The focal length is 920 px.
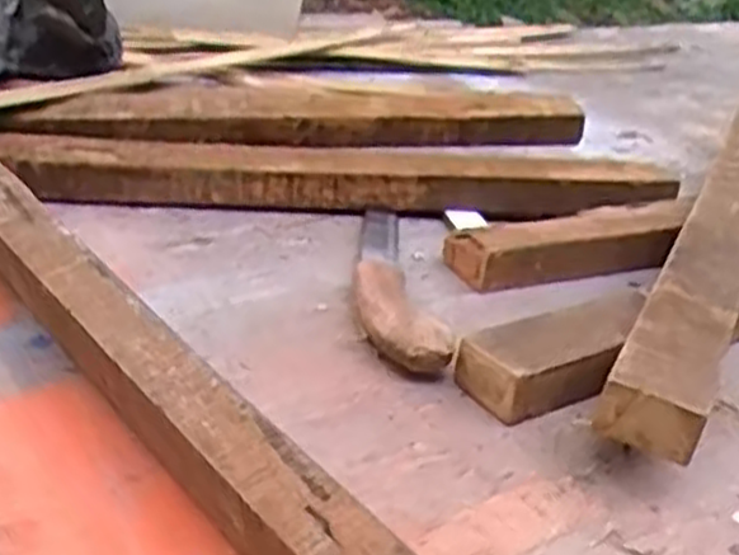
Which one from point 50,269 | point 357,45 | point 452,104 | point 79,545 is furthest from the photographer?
point 357,45

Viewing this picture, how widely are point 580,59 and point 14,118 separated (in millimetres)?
932

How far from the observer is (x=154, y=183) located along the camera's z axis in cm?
80.5

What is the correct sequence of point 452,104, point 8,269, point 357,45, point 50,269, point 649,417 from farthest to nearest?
point 357,45, point 452,104, point 8,269, point 50,269, point 649,417

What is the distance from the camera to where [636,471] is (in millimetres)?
554

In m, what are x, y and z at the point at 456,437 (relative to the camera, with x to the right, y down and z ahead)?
(0.054, 0.099, 0.566)

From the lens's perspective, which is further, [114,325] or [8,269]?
[8,269]

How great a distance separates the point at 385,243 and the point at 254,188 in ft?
0.44

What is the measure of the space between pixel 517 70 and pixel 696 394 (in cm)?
92.0

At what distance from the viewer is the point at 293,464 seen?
0.42 metres

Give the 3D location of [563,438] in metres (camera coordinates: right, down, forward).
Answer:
(0.123, 0.102, 0.578)

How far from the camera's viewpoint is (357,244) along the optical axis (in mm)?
767

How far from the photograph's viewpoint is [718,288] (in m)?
0.63

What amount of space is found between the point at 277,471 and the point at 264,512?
0.02 m

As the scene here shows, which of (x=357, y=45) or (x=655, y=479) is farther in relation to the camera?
(x=357, y=45)

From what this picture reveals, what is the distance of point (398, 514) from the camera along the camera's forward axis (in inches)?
19.51

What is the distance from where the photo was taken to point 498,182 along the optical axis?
867 mm

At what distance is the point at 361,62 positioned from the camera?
1260 mm

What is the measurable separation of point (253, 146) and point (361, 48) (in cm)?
44.3

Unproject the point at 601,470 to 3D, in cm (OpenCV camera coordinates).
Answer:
(14.0, 11.6, 55.0)

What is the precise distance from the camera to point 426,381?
620 mm

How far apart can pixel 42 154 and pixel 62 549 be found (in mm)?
452

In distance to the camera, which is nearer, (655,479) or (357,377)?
(655,479)
